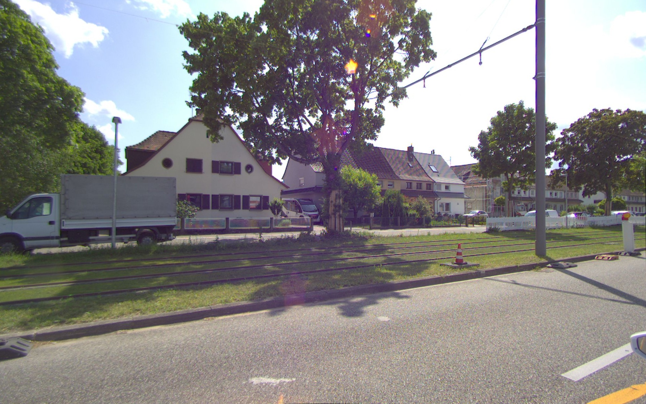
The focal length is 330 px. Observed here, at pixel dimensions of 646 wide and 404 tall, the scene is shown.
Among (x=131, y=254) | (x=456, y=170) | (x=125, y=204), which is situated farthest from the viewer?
(x=456, y=170)

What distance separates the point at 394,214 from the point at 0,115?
26447 millimetres

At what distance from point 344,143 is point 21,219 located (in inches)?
550

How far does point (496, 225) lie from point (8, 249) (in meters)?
26.3

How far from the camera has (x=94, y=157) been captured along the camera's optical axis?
123 ft

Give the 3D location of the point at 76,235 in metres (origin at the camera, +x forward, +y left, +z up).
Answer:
(11.92, 8.94, -1.07)

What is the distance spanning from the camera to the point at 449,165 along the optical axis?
62443mm

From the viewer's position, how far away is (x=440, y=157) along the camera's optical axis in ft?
178

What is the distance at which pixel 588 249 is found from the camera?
1191cm

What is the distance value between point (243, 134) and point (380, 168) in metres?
29.6

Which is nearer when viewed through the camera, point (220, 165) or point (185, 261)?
point (185, 261)

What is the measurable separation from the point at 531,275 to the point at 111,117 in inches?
540

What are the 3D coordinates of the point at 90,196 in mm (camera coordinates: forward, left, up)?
(12174, 8642, 300)

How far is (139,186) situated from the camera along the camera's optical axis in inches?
511

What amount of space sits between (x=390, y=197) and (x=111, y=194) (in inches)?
1028

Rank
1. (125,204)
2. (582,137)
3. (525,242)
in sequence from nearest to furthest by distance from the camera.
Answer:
1. (125,204)
2. (525,242)
3. (582,137)

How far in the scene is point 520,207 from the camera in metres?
50.1

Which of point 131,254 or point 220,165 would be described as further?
point 220,165

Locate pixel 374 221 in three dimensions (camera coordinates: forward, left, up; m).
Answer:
(35.87, -5.38, -1.73)

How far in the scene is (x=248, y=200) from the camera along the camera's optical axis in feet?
97.0

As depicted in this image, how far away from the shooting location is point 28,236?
11258 millimetres

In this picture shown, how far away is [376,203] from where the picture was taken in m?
35.0

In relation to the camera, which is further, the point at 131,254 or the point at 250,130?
the point at 250,130
